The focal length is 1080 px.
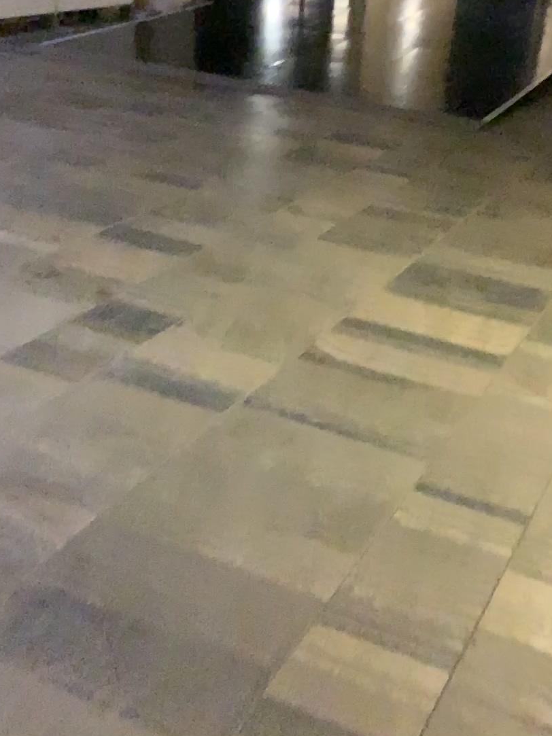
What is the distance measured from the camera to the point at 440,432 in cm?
316

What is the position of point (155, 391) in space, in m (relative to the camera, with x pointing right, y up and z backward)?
(-0.36, -0.07, -3.24)

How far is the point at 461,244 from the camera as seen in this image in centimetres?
474

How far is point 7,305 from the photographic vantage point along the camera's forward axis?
3.72 meters

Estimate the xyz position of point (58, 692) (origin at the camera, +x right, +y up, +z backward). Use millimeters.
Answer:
(-407, -606, -2073)

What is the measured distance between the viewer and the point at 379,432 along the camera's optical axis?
3128mm

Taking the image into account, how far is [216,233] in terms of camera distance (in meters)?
4.65

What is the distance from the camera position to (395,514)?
2.73m

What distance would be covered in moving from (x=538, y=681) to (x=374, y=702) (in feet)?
1.13

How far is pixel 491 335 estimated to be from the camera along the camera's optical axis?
3.85m

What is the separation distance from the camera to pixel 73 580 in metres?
2.39

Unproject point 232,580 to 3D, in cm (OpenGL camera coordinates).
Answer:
(-10, -47, -242)

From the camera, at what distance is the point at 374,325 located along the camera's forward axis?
152 inches

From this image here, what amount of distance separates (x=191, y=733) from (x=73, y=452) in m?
1.04
